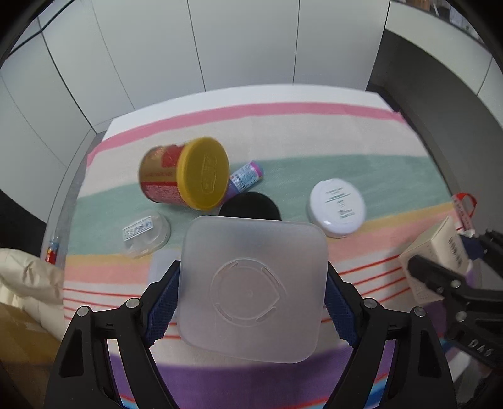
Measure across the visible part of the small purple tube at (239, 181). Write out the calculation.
Real span ≈ 2.0 cm
Endpoints: (233, 172), (245, 190)
Span in the image = √((245 - 233)² + (190 - 172)²) = 22 px
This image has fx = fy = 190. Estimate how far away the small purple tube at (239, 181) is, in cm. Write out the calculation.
Depth = focal length · real span / span in the image = 190 · 2.0 / 22 = 17.3 cm
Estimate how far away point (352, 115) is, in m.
0.238
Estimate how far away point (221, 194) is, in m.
0.161
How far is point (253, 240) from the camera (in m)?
0.100
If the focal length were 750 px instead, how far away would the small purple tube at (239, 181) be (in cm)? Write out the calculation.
Depth = focal length · real span / span in the image = 750 · 2.0 / 22 = 68.2 cm
